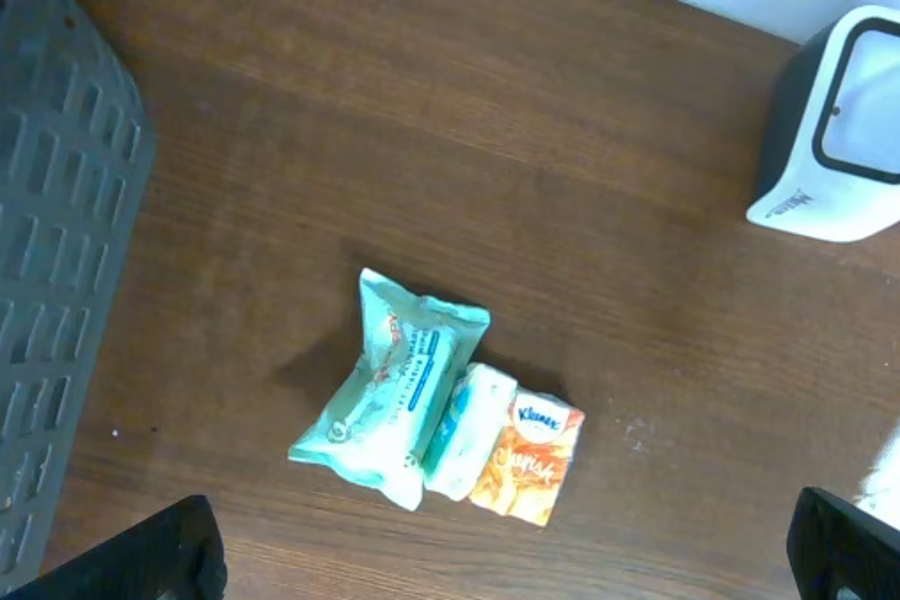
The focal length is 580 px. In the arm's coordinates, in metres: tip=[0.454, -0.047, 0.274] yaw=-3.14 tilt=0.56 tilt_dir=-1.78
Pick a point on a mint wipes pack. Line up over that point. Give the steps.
Mint wipes pack: pixel (368, 437)
Where the gripper would land: (453, 417)
Error right in the picture ≈ -0.047 m
Error up in the picture ≈ -0.011 m
Picture right, in the arm's axes = (cos(yaw), sin(yaw)) = (cos(-3.14), sin(-3.14)) = (-1.000, -0.002)
Picture up, in the arm's axes = (-sin(yaw), cos(yaw)) = (0.002, -1.000)
Move = error right · picture right + error up · picture up = -0.047 · (-1.000, -0.002) + (-0.011) · (0.002, -1.000) = (0.047, 0.011) m
New position = tip + move = (0.454, -0.047) + (0.047, 0.011) = (0.501, -0.036) m
Length of the move = √(0.047² + 0.011²) = 0.048 m
Lined up to begin with (within 0.02 m)? 0.048 ≥ 0.02, so no
